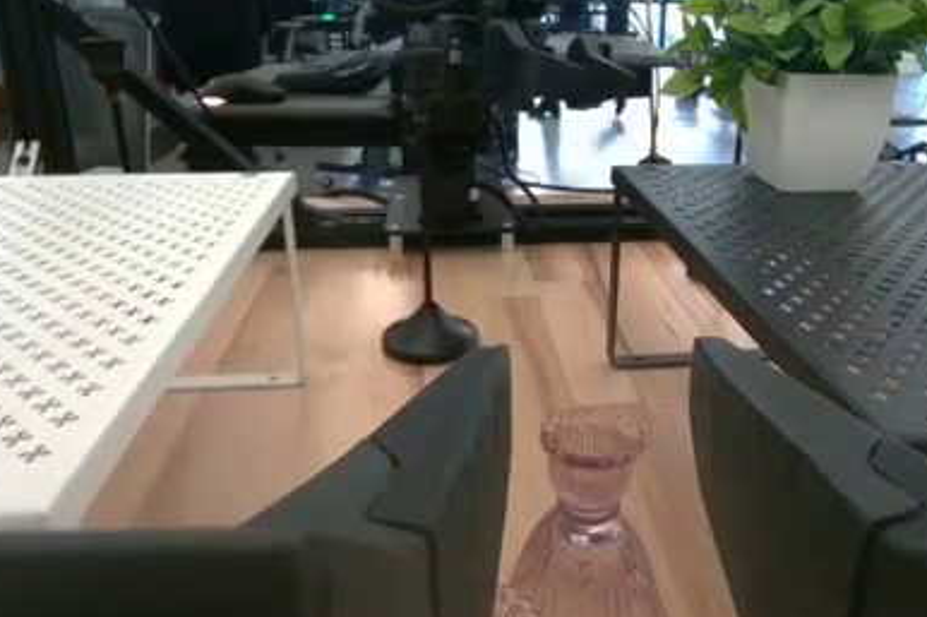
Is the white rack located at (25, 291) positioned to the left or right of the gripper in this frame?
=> left
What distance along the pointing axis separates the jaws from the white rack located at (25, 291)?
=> 16.0 cm
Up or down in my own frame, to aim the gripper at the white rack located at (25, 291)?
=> down
